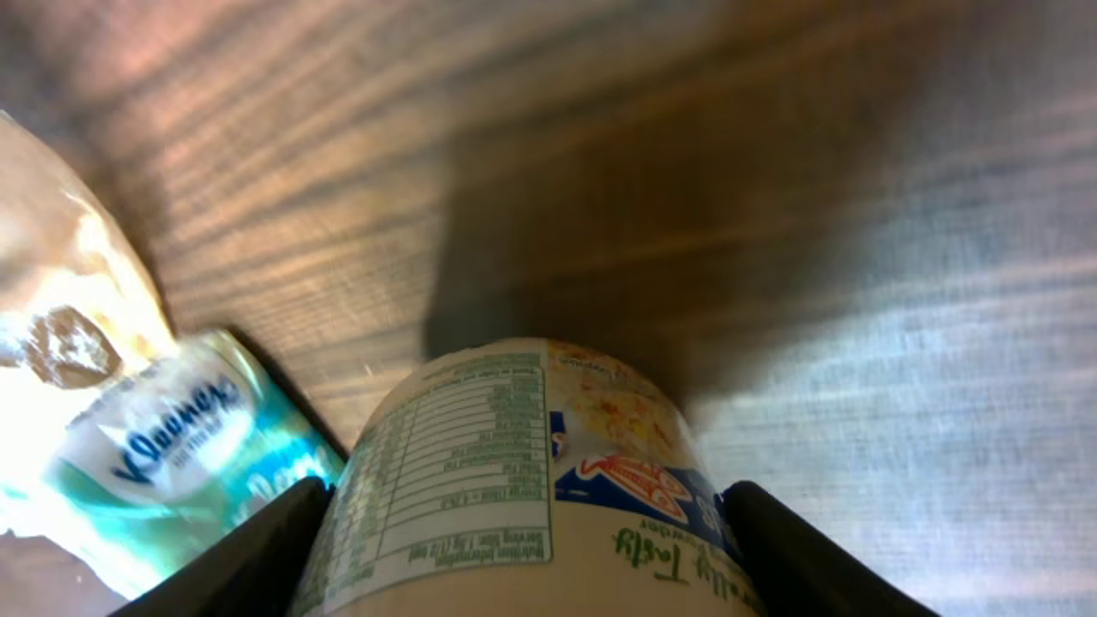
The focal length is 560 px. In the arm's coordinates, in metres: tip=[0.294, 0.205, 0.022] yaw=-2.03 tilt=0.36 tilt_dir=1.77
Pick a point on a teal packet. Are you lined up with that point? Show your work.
Teal packet: pixel (192, 443)
Spot straight below the gripper: (584, 388)
Offset right in the picture ≈ -0.085 m
Offset up in the picture ≈ -0.018 m
Picture right, in the arm's axes = (cos(yaw), sin(yaw)) = (cos(-2.03), sin(-2.03)) = (-0.443, -0.896)
Picture up, in the arm's axes = (-sin(yaw), cos(yaw)) = (0.896, -0.443)
Move = offset right · picture right + offset up · picture up = -0.085 · (-0.443, -0.896) + (-0.018) · (0.896, -0.443) = (0.022, 0.084) m
New position = tip + move = (0.294, 0.205) + (0.022, 0.084) = (0.316, 0.289) m
Distance to move = √(0.022² + 0.084²) = 0.087 m
Lined up (within 0.02 m)? 0.087 ≥ 0.02, so no
